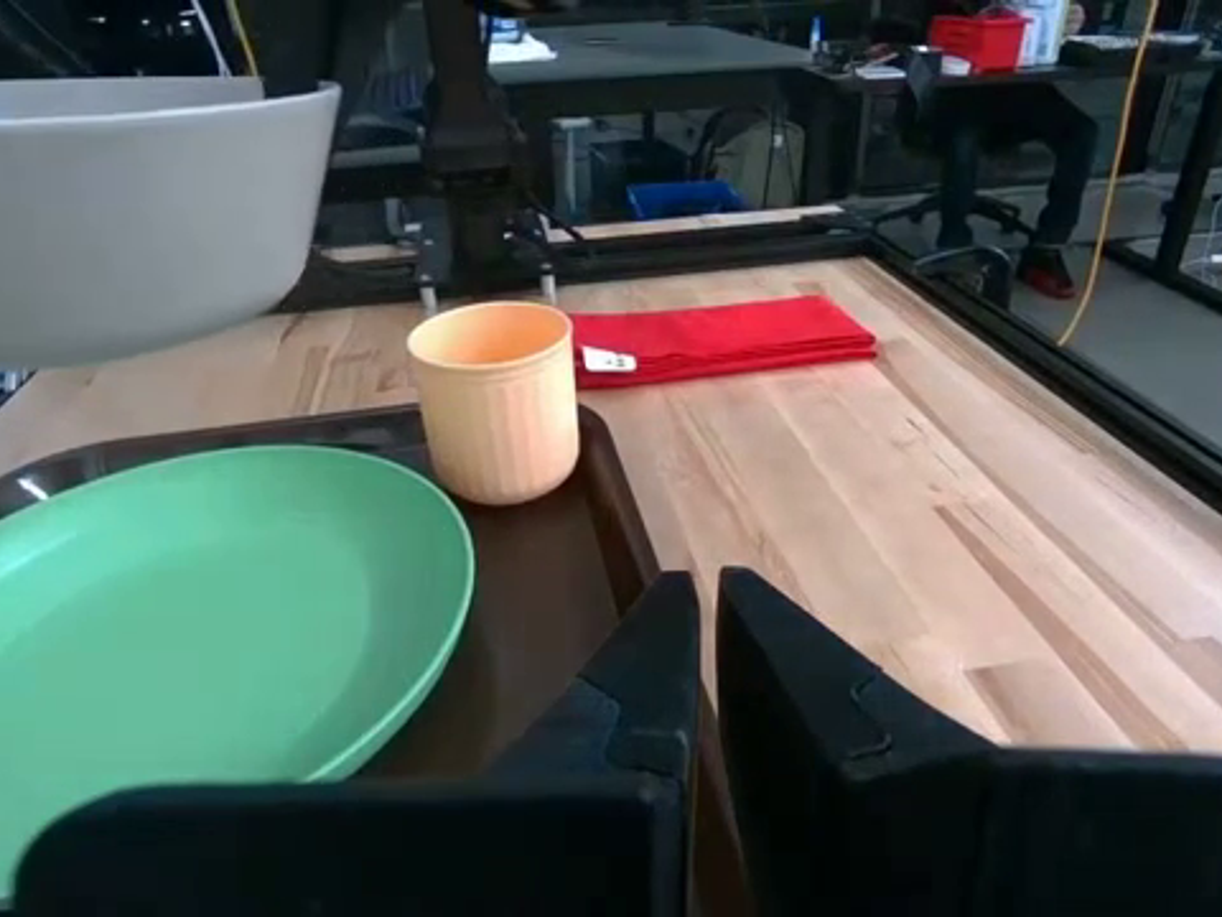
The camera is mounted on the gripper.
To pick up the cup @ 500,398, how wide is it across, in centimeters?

Roughly 8.0 centimeters.

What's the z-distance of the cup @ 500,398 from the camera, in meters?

Roughly 0.407 meters.

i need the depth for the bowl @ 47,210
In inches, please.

Roughly 7.3 inches.

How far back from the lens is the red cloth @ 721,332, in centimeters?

Roughly 63.6 centimeters.

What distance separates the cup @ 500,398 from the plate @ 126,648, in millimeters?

Roughly 201 millimeters.

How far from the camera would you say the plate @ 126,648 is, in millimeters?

Roughly 362 millimeters.

